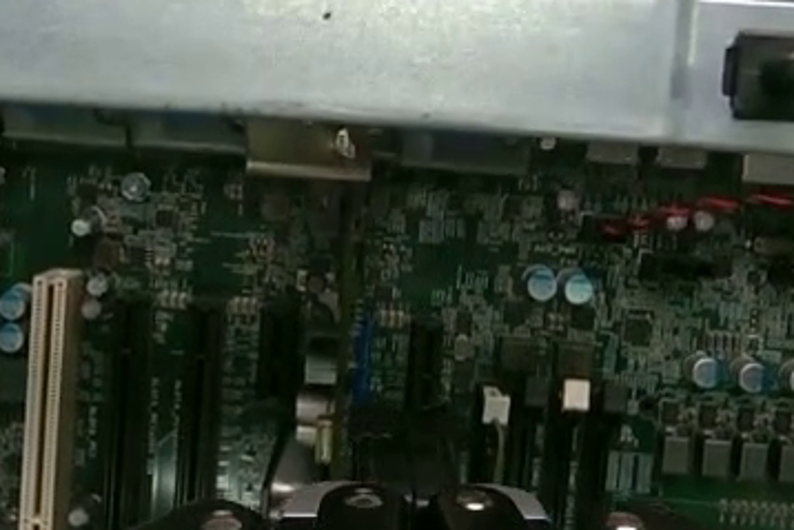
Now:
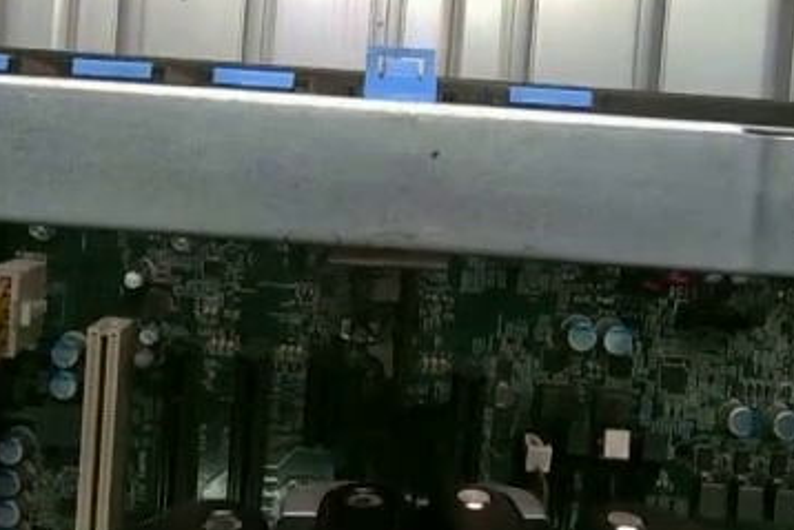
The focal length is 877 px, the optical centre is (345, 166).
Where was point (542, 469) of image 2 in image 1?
[499, 420]
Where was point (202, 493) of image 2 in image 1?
[153, 451]
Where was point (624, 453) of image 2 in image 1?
[584, 404]
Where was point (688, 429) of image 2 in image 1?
[653, 382]
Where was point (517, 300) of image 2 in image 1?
[478, 250]
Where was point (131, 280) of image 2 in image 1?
[79, 227]
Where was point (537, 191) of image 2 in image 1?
[437, 54]
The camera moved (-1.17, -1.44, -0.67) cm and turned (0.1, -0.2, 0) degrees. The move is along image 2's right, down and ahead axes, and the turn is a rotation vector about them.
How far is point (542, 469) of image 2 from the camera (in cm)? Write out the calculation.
Match in image 1: (499, 420)
Lens distortion: small
With the camera's turn undone = (499, 420) rotated by (-0.1, 0.2, 0) degrees = (502, 422)
Disparity in y = 422 - 469 = -47 px
Pixels from centre = 422 - 166 = 256 px
Depth = (focal length · move down - pixels from centre · move ahead) / disparity = (877 · (-1.44) - 256 · (-0.67)) / (-47) = (-1262.88 - (-171.52)) / (-47) = -1091.36 / (-47) = 23.2 cm
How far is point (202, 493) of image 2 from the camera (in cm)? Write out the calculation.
Match in image 1: (153, 451)
Lens distortion: small
With the camera's turn undone = (153, 451) rotated by (-0.1, 0.2, 0) degrees = (156, 452)
Disparity in x = 156 - 202 = -46 px
Pixels from centre = 156 - 345 = -189 px
Depth = (focal length · move right - pixels from centre · move ahead) / disparity = (877 · (-1.17) - (-189) · (-0.67)) / (-46) = (-1026.09 - 126.63) / (-46) = -1152.72 / (-46) = 25.1 cm
